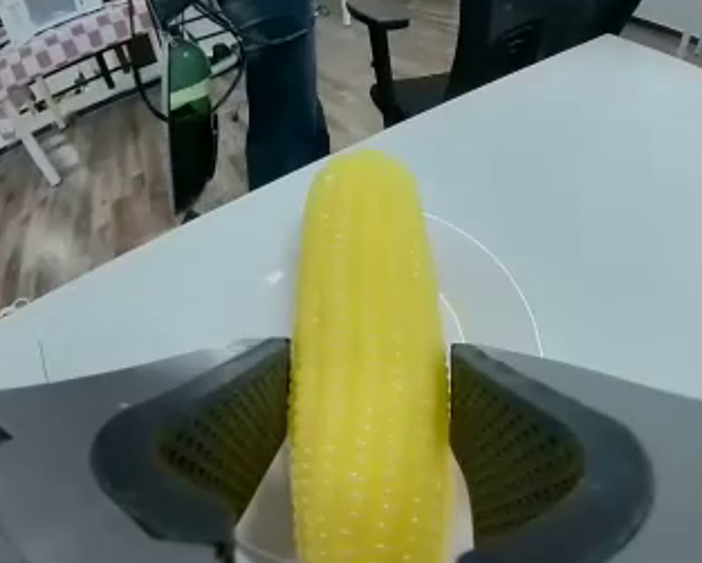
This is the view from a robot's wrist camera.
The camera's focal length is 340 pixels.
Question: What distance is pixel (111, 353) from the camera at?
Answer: around 15.8 centimeters

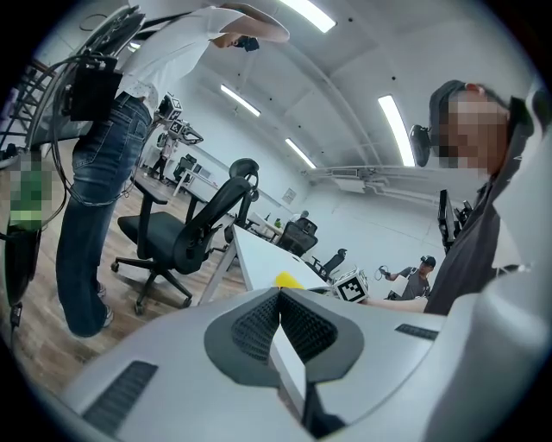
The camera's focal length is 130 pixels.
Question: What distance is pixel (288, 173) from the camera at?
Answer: around 469.5 centimeters

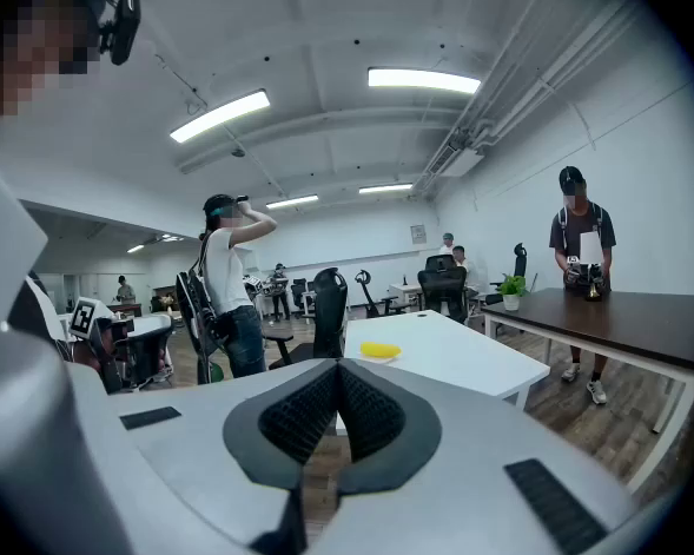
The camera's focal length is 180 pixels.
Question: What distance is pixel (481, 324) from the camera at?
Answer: around 244.0 centimeters

